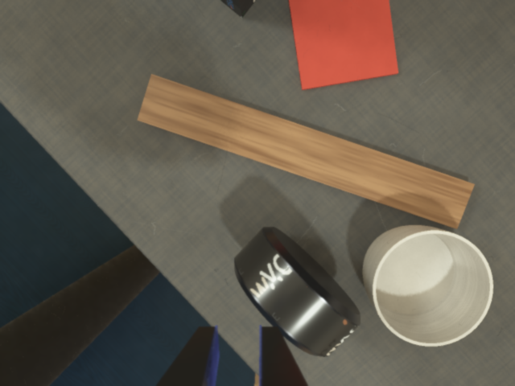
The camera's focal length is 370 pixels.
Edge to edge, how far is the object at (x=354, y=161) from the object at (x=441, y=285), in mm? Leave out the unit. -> 6
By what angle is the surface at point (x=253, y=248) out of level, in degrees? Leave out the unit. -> 71
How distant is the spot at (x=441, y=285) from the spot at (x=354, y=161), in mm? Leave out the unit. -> 113
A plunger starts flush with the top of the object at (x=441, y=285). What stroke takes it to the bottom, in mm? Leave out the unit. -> 39
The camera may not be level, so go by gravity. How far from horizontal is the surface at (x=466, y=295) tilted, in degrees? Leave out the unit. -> 85
